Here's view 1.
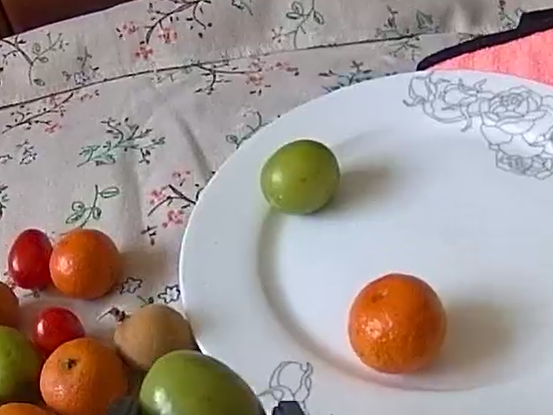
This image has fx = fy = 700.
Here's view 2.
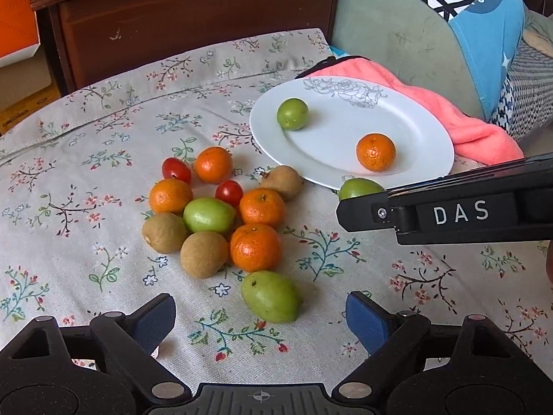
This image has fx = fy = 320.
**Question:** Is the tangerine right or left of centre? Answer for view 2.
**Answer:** left

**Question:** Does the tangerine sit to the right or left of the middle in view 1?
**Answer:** right

